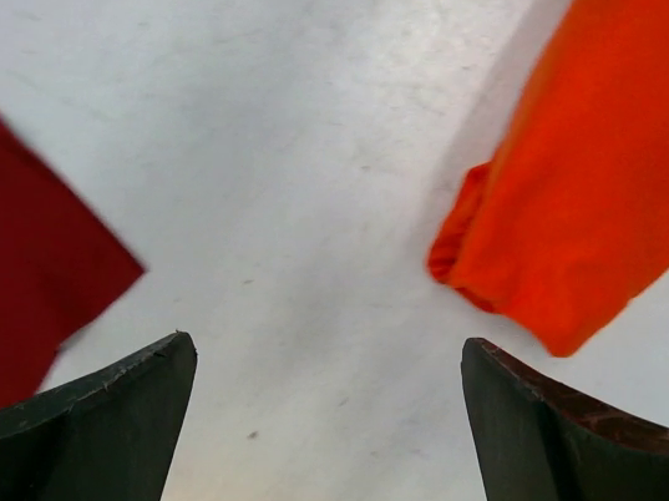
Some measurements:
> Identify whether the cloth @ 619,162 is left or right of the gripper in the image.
Aligning the TCP with the cloth @ 619,162 requires a shift to the right.
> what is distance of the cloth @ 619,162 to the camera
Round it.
From the viewpoint of this photo, the cloth @ 619,162 is 19 centimetres away.
